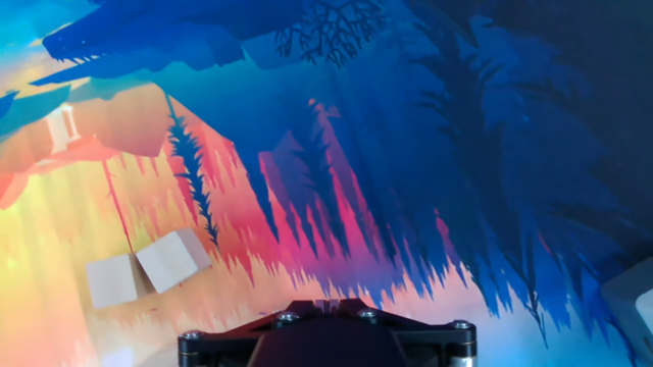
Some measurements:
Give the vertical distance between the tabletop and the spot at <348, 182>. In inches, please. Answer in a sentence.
It's 0.0 inches up.
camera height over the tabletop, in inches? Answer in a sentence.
The camera is at 12.5 inches.
